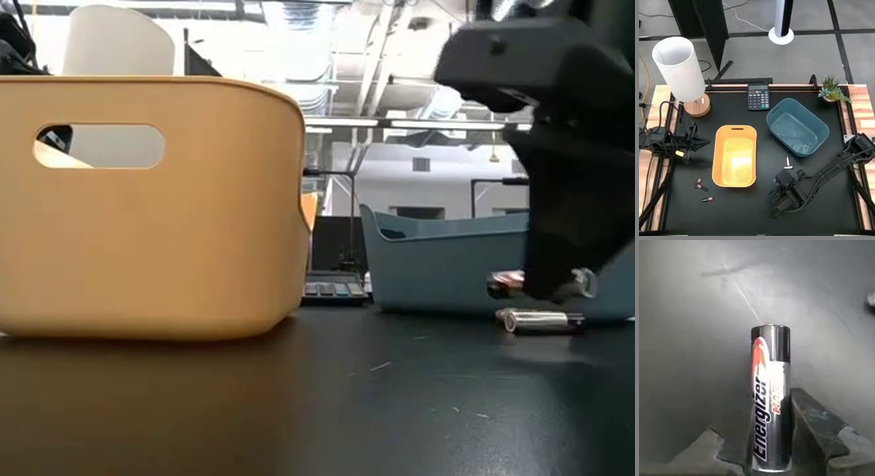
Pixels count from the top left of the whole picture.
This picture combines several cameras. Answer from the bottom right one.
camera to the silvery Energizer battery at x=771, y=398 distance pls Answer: Approximately 9.4 cm.
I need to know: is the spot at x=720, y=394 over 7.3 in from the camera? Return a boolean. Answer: False
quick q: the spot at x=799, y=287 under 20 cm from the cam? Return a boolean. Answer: True
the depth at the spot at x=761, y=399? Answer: Approximately 9.5 cm.
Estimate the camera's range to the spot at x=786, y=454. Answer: Approximately 9.3 cm.
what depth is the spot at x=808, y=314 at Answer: Approximately 14.2 cm.
